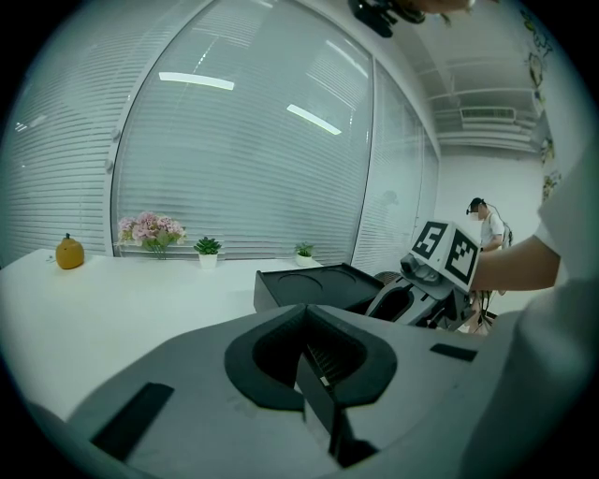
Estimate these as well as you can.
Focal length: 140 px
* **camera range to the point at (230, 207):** 17 in.
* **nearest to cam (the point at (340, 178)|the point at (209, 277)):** The point at (209, 277).
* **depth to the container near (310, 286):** 10 in.
